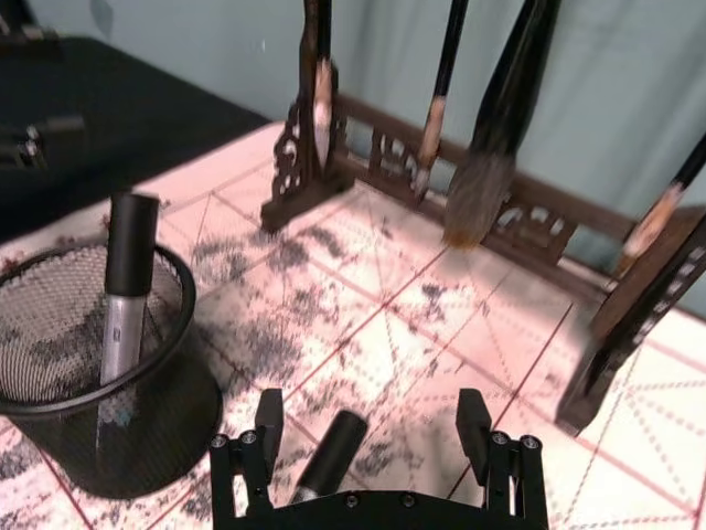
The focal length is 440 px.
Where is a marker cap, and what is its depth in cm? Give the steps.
Pixel: (329, 454)
Endpoints: (314, 491), (354, 414)
Size in the image = sqrt((354 - 314)^2 + (491 - 414)^2) = 87 px
Actual size ≈ 4.3 cm
Distance from the camera = focal length * actual size / size in the image = 440 * 4.3 / 87 = 21.7 cm
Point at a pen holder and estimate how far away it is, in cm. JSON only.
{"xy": [55, 331], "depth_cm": 25.2}
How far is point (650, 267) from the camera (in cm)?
20.9
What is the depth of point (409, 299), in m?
0.308
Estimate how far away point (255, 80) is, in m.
0.483
